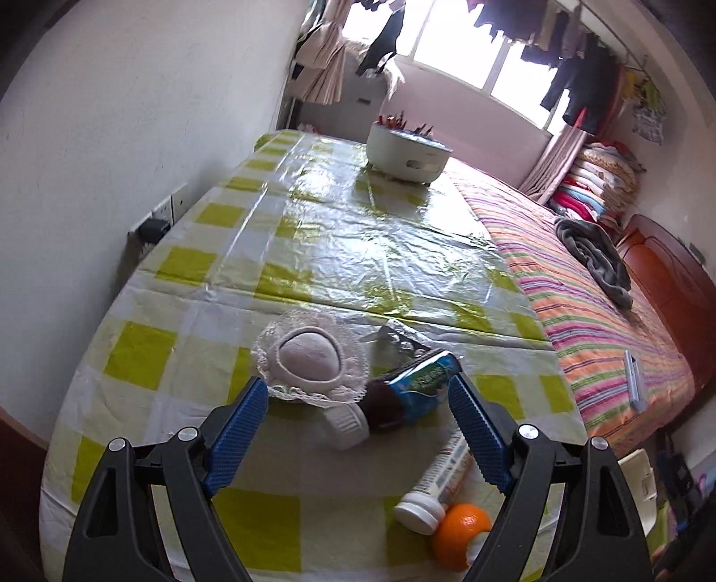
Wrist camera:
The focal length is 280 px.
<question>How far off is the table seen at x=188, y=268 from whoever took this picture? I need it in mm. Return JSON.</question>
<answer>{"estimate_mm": 245}</answer>
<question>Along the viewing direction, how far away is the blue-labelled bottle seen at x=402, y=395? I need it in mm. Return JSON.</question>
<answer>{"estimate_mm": 174}</answer>
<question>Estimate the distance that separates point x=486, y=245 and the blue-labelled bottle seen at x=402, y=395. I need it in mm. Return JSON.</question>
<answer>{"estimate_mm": 450}</answer>
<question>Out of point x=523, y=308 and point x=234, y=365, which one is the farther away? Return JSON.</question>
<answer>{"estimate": "point x=523, y=308"}</answer>
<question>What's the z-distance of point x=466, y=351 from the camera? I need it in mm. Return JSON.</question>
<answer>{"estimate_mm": 280}</answer>
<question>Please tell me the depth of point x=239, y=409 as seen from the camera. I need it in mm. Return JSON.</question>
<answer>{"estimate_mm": 91}</answer>
